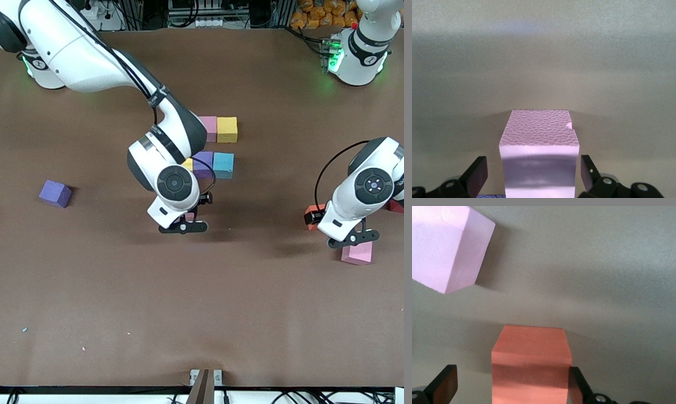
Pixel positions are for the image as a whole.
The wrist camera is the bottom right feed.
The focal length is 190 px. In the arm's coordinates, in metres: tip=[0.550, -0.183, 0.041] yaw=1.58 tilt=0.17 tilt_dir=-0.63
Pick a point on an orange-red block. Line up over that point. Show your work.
Orange-red block: pixel (530, 371)
Spot straight below the gripper: (512, 376)
Gap right in the image ≈ 0.016 m
Gap up in the image ≈ 0.014 m
Image right, in the arm's axes = (cos(yaw), sin(yaw)) = (cos(1.58), sin(1.58)) = (-0.009, 1.000)
Image up, in the arm's axes = (-sin(yaw), cos(yaw)) = (-1.000, -0.009)
Move = gap right * image right + gap up * image up = 0.016 * (-0.009, 1.000) + 0.014 * (-1.000, -0.009) = (-0.014, 0.016) m
Goal = tip + move = (0.550, -0.183) + (-0.014, 0.016) = (0.536, -0.167) m
Distance to move = sqrt((-0.014)^2 + 0.016^2) = 0.021 m
Lined up before the move (within 0.02 m)? 0.021 >= 0.02, so no
